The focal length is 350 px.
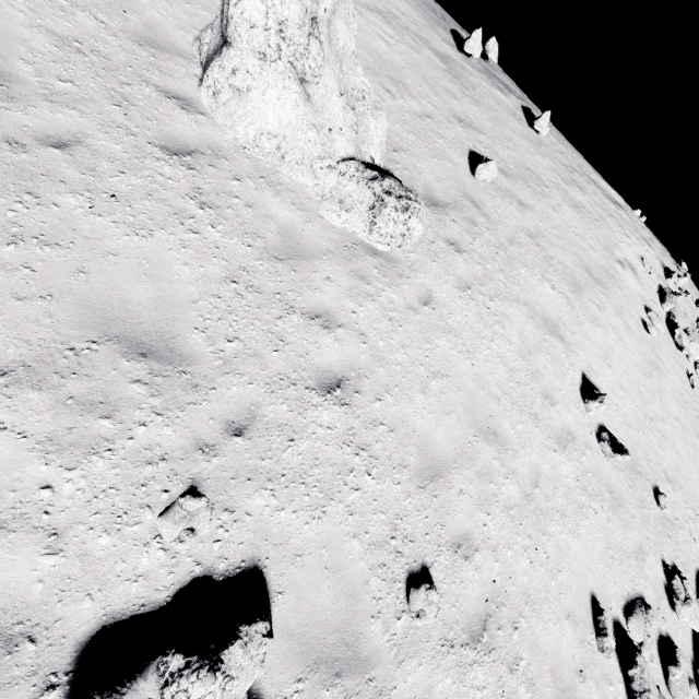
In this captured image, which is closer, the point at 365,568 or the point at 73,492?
the point at 73,492

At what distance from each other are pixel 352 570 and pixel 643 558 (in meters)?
8.03

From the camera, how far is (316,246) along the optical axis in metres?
5.93

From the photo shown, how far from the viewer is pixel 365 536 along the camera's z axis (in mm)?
4570

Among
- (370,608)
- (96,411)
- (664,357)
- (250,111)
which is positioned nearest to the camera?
(96,411)

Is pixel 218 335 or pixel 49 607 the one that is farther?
pixel 218 335

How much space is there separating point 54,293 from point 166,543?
282cm

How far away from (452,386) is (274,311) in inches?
139

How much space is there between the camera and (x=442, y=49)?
11984 millimetres

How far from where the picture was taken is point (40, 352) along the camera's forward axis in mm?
3430

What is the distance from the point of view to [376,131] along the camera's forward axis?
736 cm

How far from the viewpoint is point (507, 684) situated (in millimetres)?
5031

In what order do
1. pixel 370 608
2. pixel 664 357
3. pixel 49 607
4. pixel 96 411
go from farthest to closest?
1. pixel 664 357
2. pixel 370 608
3. pixel 96 411
4. pixel 49 607

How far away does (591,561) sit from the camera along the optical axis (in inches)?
276

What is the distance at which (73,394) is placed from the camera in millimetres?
3447

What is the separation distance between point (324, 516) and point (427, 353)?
3357mm

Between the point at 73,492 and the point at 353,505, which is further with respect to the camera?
the point at 353,505

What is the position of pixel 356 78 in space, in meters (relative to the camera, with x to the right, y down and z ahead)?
(0.14, -5.53, 7.12)

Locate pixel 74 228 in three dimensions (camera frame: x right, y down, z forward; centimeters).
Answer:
(-315, -138, 400)

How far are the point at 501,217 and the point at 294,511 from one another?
9.31 meters

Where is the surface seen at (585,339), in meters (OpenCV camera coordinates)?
(6.81, -0.30, 10.06)

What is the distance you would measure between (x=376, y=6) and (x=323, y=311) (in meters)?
11.1

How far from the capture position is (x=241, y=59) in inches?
208
